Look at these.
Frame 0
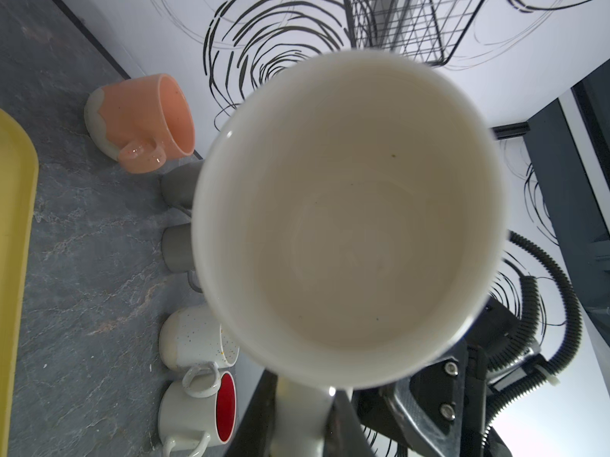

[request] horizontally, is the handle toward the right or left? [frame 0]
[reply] left
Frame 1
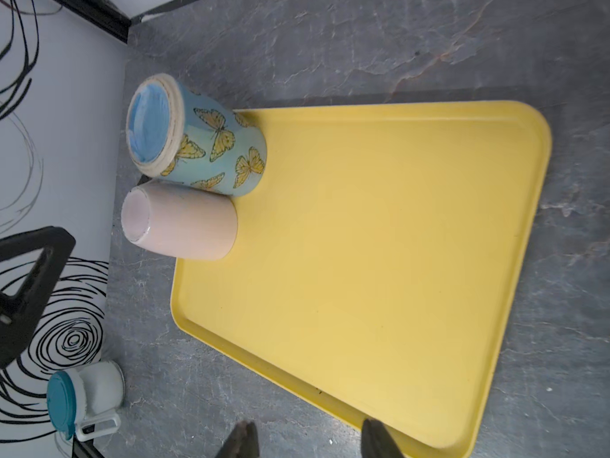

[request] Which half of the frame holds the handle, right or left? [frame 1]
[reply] left
